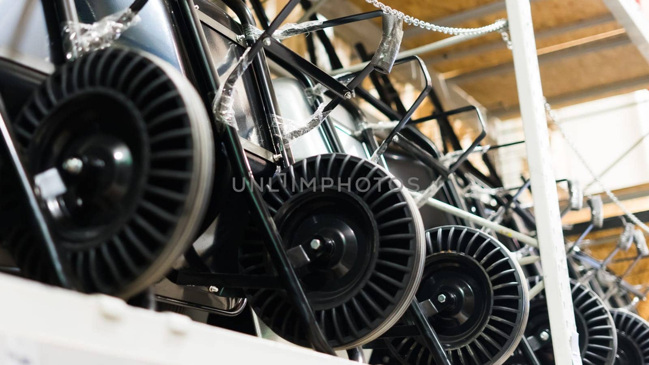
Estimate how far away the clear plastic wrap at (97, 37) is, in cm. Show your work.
Opposite edges: (66, 41), (138, 14)
Actual size ~ 9.0 cm
Size in the image = sqrt((138 - 66)**2 + (41 - 14)**2) = 77 px
Focal length ~ 610 px
Distance from the camera = focal length * actual size / size in the image = 610 * 9.0 / 77 = 71.3 cm
